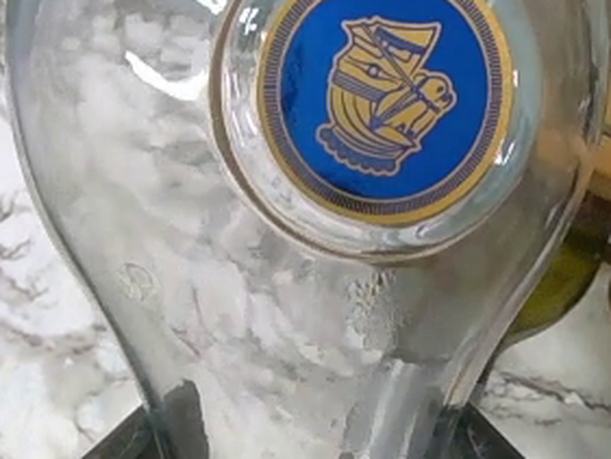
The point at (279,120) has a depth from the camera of 93 mm.
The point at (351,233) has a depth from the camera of 96 mm.
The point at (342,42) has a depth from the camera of 92 mm.
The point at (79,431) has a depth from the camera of 482 mm.
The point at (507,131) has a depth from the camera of 97 mm.
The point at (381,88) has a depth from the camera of 92 mm.
